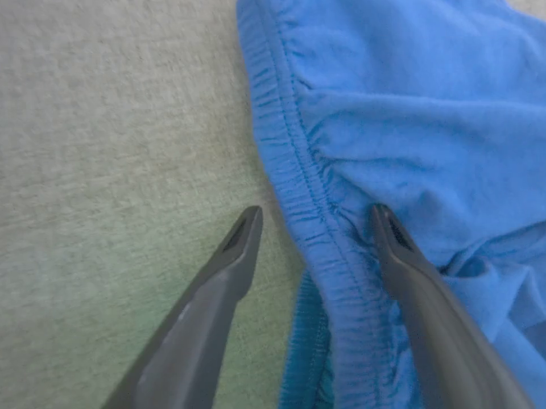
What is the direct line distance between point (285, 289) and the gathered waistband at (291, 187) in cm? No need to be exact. ~4 centimeters
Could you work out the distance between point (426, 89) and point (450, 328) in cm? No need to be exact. approx 10 centimeters
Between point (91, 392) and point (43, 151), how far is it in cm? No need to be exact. I'd say 9 centimeters.
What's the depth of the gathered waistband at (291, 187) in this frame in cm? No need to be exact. Depth: 11 centimeters.
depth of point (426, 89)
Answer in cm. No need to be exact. 11 centimeters.
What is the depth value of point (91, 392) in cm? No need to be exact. Somewhere near 10 centimeters.
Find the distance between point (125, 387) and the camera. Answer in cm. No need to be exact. About 6 centimeters.
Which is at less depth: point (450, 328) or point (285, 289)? Point (450, 328) is closer.
